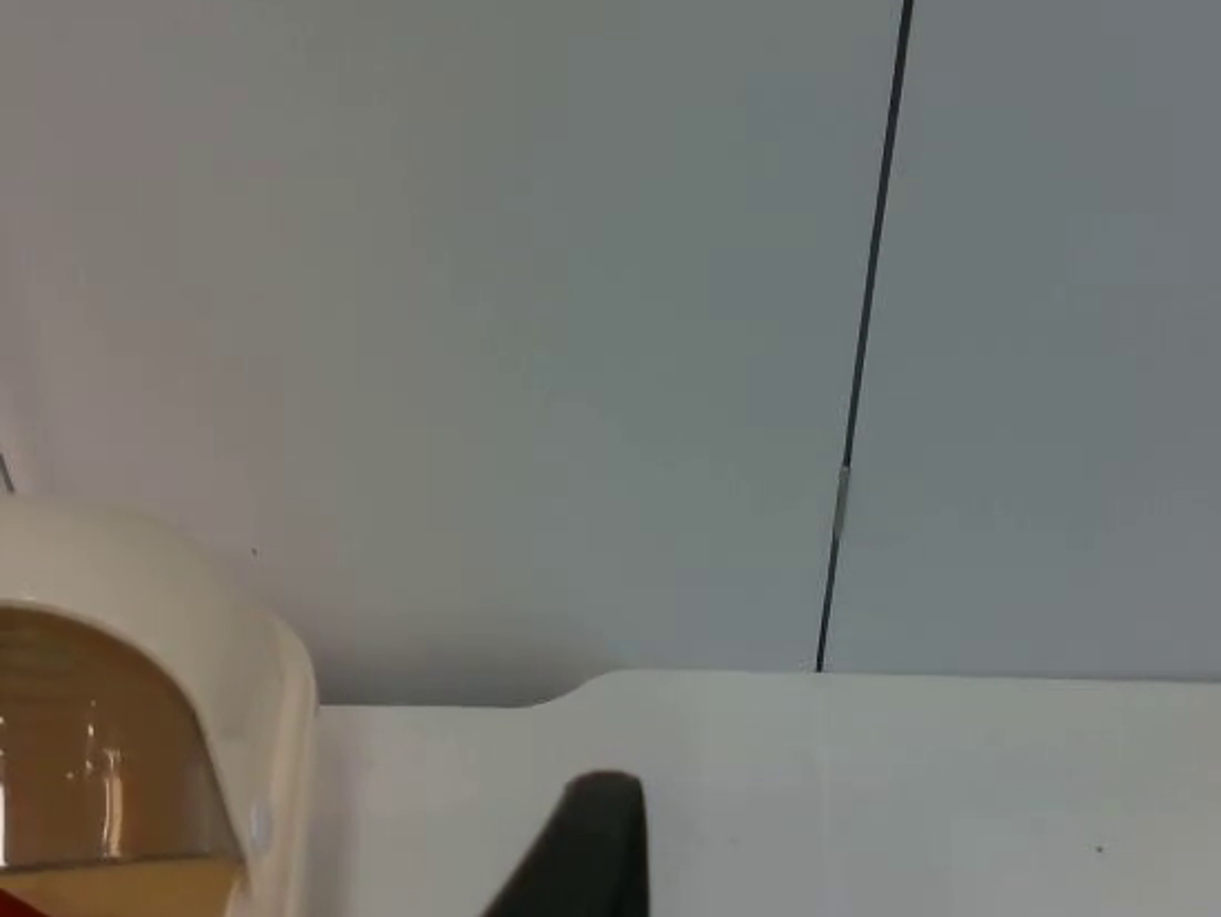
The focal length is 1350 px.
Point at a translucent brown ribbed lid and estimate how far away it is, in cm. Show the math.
Position in the image: (105, 767)
Endpoints: (119, 642), (119, 860)
Size in the image = 860 − 642 = 218 px
True size ≈ 6.7 cm
Distance from the camera = focal length × true size ÷ size in the image = 1350 × 6.7 ÷ 218 = 41.5 cm
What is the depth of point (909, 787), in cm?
69.7
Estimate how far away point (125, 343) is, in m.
0.601
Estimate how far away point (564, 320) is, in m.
0.598
